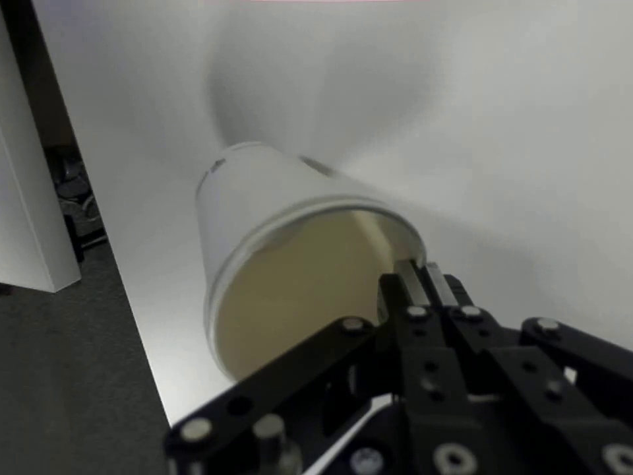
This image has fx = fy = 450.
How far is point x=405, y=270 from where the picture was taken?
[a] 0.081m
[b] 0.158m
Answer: b
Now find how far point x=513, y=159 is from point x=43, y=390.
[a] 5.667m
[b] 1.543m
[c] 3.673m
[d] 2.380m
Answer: d
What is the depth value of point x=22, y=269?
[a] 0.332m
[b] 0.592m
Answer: a
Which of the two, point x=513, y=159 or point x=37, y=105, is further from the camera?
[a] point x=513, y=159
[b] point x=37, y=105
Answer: b
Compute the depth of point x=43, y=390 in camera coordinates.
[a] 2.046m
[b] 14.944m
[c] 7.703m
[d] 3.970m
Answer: a
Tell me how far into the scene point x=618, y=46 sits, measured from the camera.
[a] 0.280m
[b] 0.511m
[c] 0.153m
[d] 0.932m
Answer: c
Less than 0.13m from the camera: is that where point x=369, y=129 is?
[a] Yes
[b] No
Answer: b
